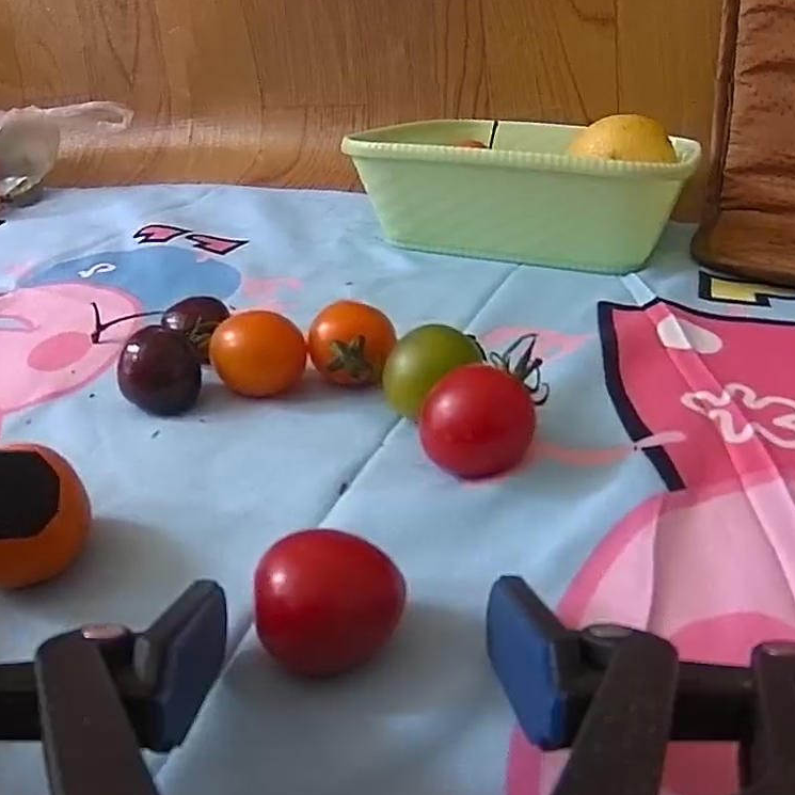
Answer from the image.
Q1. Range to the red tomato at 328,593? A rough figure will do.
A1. roughly 14cm

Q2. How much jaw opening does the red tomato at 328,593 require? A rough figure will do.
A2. roughly 3cm

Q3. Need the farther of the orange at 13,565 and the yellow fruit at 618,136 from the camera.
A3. the yellow fruit

